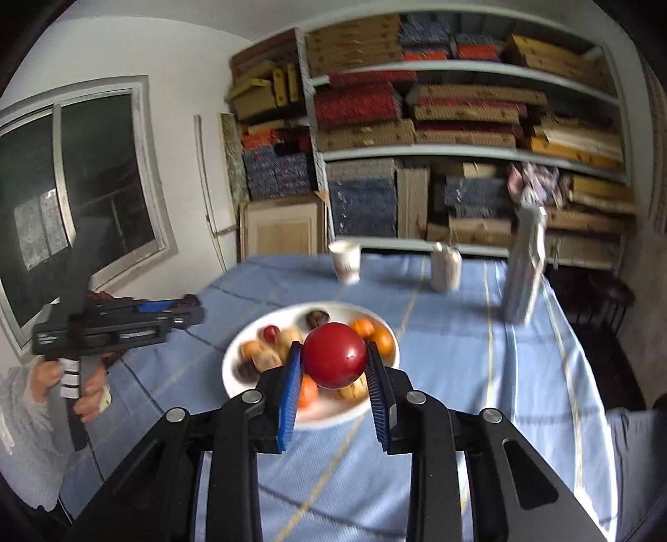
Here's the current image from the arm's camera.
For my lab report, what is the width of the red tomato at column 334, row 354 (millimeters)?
30 mm
